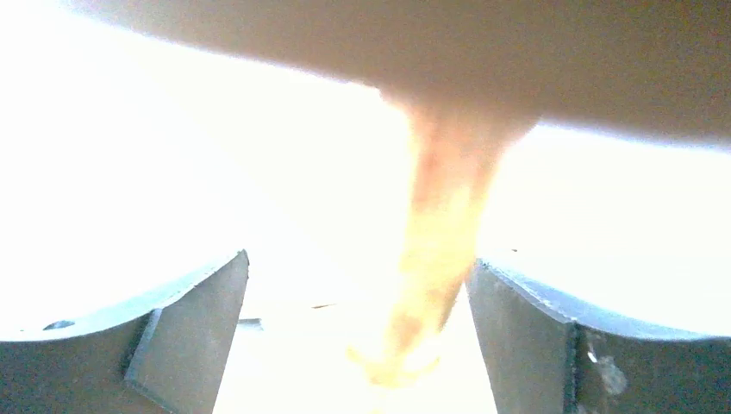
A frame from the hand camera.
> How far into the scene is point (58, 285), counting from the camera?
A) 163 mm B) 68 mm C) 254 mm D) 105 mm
C
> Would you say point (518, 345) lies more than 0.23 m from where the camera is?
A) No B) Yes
A
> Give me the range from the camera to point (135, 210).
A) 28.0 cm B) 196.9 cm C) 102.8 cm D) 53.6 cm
A
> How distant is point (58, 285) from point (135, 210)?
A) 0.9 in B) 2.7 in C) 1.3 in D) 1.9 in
B
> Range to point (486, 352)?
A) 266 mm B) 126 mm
B
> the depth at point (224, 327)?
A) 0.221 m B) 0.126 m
B
